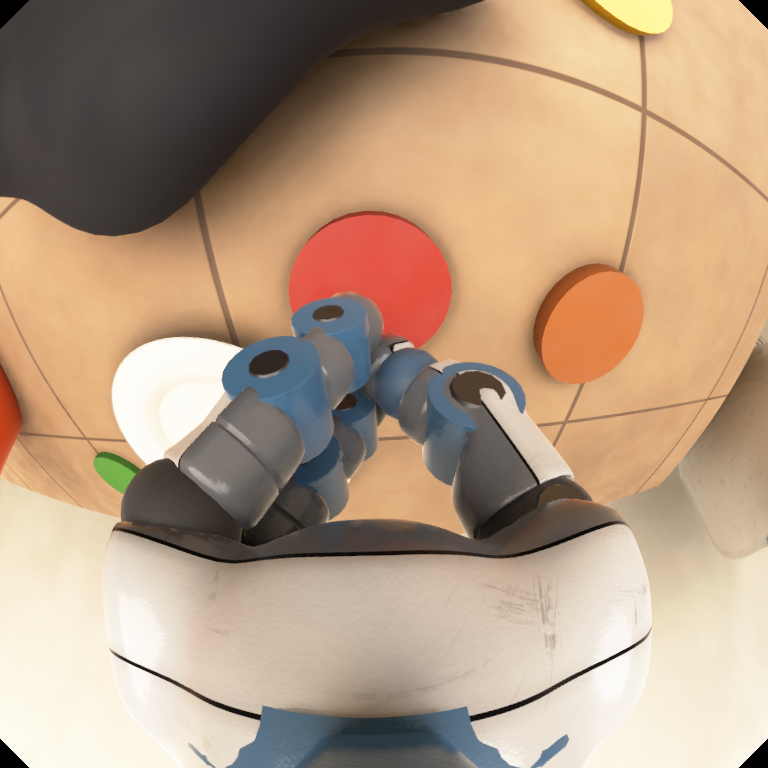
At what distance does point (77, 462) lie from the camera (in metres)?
0.28

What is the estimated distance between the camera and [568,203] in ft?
0.45

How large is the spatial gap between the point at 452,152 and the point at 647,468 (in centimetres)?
48.7

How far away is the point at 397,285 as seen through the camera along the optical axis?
15.6cm

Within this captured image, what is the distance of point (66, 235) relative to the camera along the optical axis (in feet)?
0.39

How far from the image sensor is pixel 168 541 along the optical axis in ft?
0.11

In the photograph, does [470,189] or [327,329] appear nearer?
[327,329]

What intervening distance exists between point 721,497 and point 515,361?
0.53m

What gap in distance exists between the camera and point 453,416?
72 millimetres

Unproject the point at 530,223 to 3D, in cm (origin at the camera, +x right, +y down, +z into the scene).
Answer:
(8.2, -9.0, 14.7)

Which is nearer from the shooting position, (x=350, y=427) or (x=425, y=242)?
(x=350, y=427)

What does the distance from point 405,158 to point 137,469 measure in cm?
39.6

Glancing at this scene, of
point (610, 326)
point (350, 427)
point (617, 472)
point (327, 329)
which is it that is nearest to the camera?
point (327, 329)

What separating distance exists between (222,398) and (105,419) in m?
0.30

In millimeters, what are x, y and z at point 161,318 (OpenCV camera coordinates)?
(-149, -44, 172)

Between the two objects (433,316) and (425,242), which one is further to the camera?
(433,316)

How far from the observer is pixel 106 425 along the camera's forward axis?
0.775 ft

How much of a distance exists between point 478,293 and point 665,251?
0.513ft

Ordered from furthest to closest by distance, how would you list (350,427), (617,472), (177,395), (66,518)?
(66,518) > (617,472) > (177,395) > (350,427)

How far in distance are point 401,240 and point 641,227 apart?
165 millimetres

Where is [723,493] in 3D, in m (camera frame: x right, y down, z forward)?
(0.575, 0.185, 0.283)

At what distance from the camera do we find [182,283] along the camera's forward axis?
0.16m

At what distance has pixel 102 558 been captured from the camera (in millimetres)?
493
